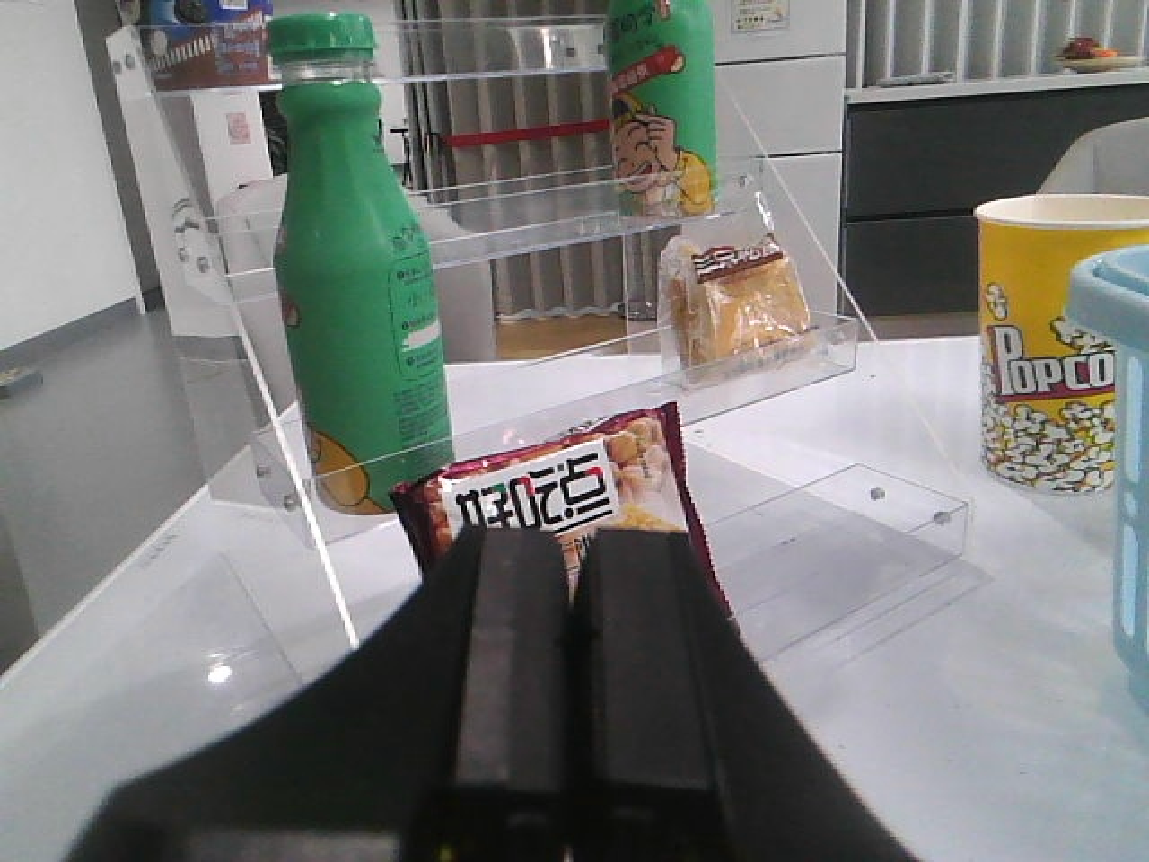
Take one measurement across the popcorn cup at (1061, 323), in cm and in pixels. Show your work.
True span ≈ 19.8 cm
Edges: (1061, 194), (1061, 492)
Span in the image = 492 - 194 = 298 px
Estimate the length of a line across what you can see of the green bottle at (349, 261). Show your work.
True span ≈ 6.4 cm
Edges: (275, 272), (429, 250)
Span in the image = √((429 - 275)² + (272 - 250)²) = 156 px
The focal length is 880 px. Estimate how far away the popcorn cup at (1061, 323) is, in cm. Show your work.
Distance from the camera = focal length × true span / span in the image = 880 × 19.8 / 298 = 58.5 cm
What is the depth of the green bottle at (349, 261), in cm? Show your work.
Distance from the camera = focal length × true span / span in the image = 880 × 6.4 / 156 = 36.1 cm
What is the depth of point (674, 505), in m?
0.410
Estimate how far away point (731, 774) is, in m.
0.071
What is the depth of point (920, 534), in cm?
53.1
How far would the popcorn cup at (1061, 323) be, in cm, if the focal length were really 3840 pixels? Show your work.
Distance from the camera = focal length × true span / span in the image = 3840 × 19.8 / 298 = 255.1 cm
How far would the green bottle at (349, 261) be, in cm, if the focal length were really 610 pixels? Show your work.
Distance from the camera = focal length × true span / span in the image = 610 × 6.4 / 156 = 25.0 cm
